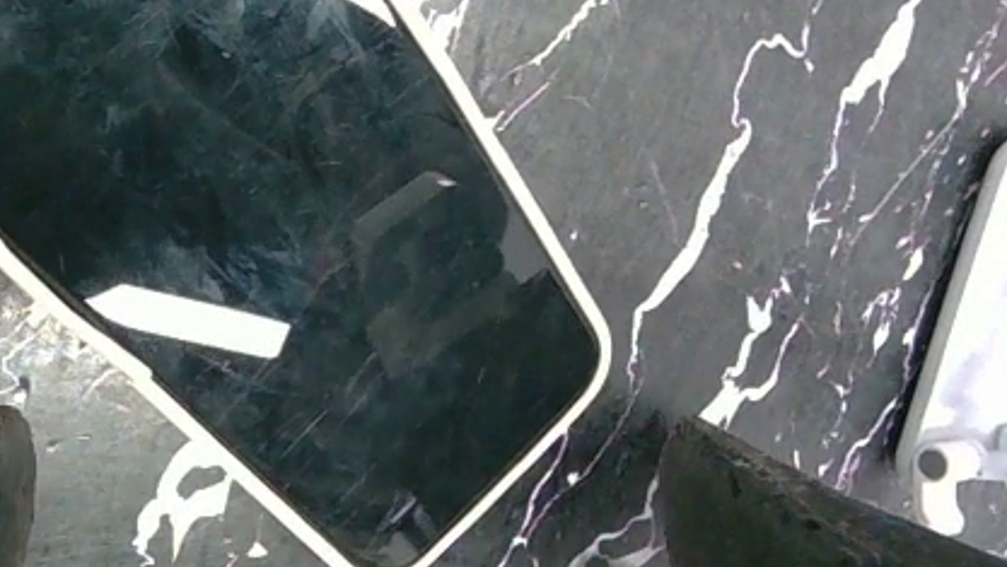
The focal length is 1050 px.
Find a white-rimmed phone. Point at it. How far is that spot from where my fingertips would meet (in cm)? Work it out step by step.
Where the fingertips would meet: pixel (343, 433), depth ~ 14.9 cm
White-rimmed phone: pixel (148, 76), depth ~ 15.9 cm
Ahead = object depth - fingertip depth = 15.9 - 14.9 = 1.0 cm
Right of the fingertips ~ -3.0 cm
Down from the fingertips ~ -5.3 cm
Straight-line distance = sqrt(ahead**2 + right**2 + down**2) = sqrt(1.0**2 + (-3.0)**2 + (-5.3)**2) = 6.2 cm
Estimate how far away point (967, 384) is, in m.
0.315
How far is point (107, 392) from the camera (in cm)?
18.2
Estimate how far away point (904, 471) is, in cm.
31.8
